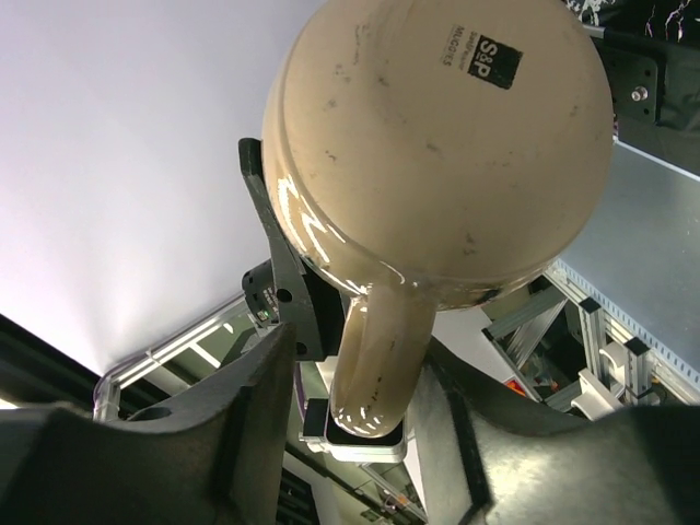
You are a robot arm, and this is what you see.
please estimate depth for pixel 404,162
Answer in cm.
It's roughly 9.1 cm from the lens.
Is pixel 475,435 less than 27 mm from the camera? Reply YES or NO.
NO
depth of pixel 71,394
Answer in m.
2.094 m from the camera.
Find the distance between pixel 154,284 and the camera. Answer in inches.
It's 31.4 in away.
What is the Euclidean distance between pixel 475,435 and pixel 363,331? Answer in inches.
Roughly 2.0 in in a straight line.
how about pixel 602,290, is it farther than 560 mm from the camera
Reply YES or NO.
YES
